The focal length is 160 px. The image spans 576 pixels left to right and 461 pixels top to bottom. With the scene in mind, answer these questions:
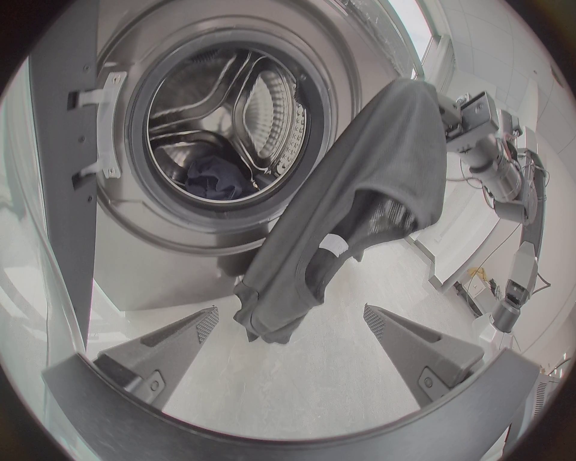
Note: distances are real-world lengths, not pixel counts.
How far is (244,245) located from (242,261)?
0.06 metres

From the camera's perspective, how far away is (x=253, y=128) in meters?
0.44

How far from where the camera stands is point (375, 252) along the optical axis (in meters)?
1.18

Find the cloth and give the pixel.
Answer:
(353, 204)

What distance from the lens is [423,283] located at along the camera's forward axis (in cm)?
112.9

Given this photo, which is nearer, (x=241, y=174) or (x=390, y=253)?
(x=241, y=174)

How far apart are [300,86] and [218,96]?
257 millimetres

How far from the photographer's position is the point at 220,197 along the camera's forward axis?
352mm

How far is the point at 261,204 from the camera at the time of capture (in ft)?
1.14

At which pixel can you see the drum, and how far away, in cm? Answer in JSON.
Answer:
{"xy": [218, 180], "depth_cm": 35.2}

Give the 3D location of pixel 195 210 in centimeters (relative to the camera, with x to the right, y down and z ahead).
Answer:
(-16.6, -3.5, 25.5)

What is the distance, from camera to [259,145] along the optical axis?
504 millimetres

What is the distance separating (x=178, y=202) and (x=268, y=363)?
0.47 m

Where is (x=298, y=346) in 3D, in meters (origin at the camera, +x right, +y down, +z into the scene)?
(0.036, 0.375, 0.431)

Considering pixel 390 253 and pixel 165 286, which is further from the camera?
pixel 390 253

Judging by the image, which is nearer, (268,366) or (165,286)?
(165,286)

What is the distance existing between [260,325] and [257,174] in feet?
1.59

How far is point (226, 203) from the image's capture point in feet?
1.08

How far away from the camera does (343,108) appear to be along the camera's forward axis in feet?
0.76
